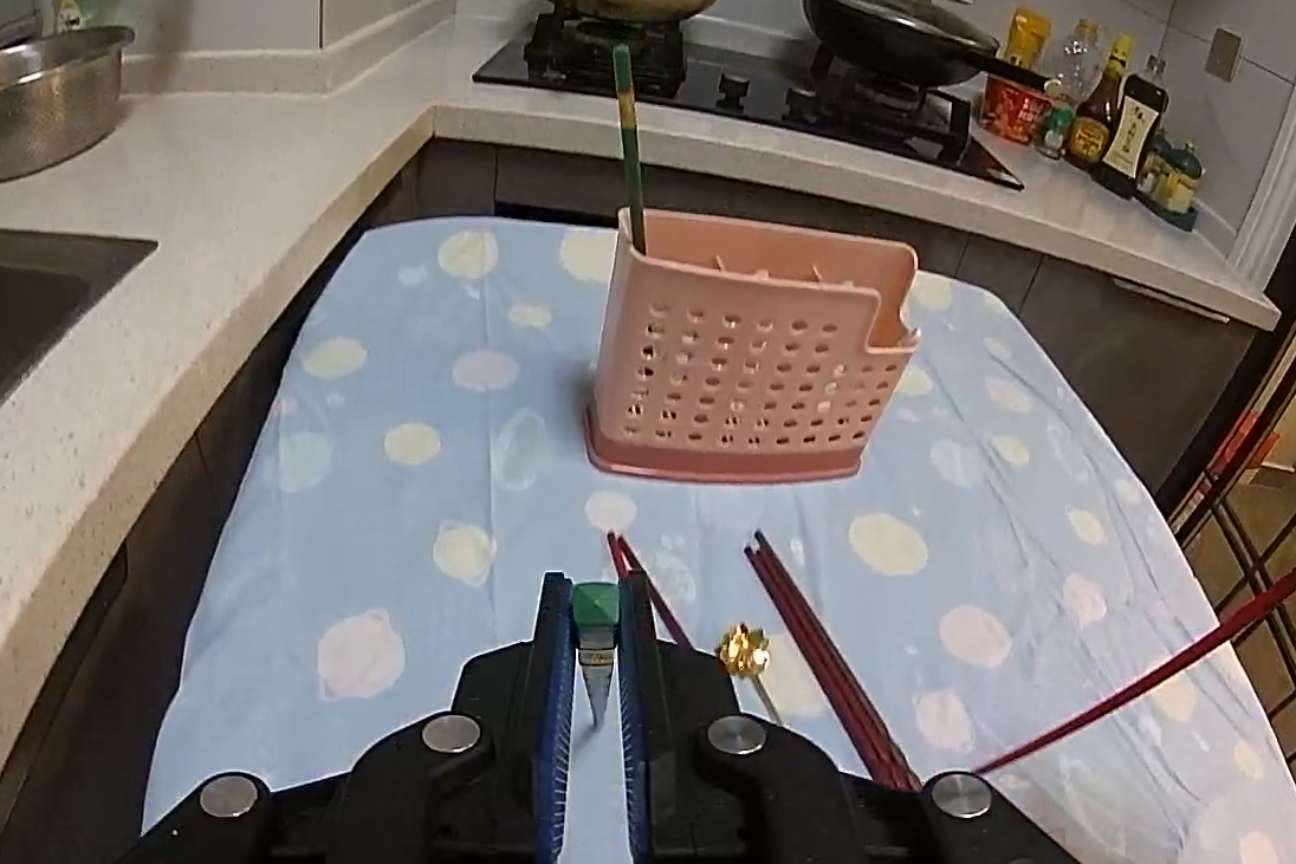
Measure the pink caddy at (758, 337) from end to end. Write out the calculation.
Actual size ≈ 15.9 cm
Edge pixels: (738, 483), (774, 225)
Size in pixels = √((774 − 738)² + (483 − 225)²) = 260 px
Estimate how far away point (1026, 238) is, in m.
0.79
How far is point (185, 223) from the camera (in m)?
0.50
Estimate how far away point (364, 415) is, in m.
0.44
